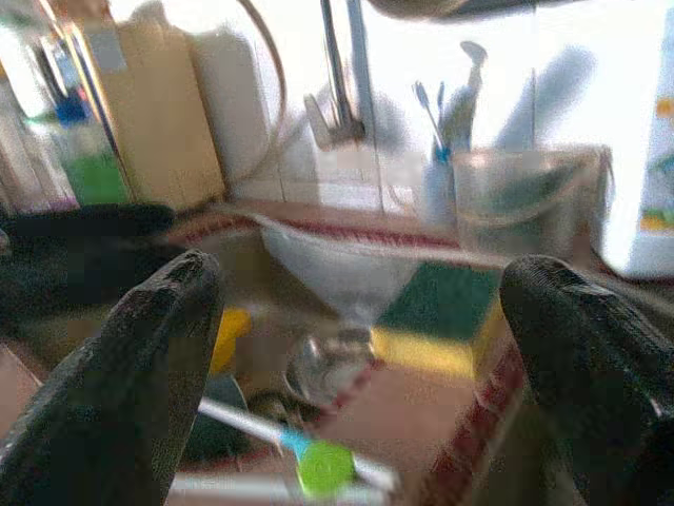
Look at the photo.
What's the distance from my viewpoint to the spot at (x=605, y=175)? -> Around 32.2 centimetres
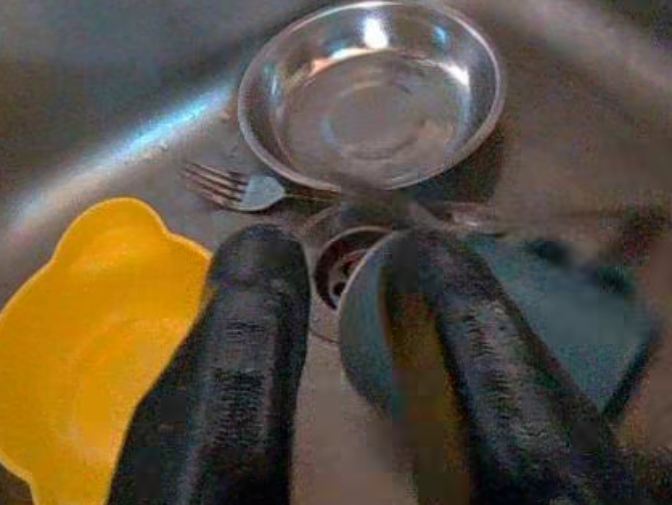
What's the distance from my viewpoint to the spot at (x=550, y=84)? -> Around 35.6 centimetres
